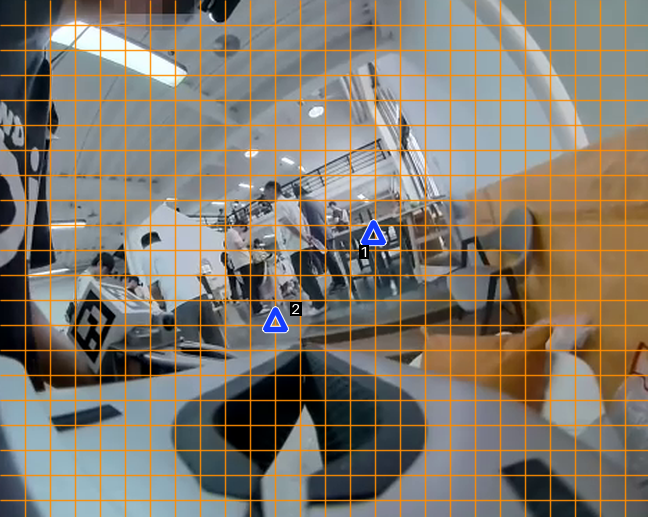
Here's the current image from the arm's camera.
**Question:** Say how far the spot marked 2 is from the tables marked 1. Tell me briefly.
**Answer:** Straight line: 5.6 feet.

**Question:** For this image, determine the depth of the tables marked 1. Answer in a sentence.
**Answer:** Its depth is about 8.2 feet.

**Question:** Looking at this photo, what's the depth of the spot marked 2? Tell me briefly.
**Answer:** 8.9 feet.

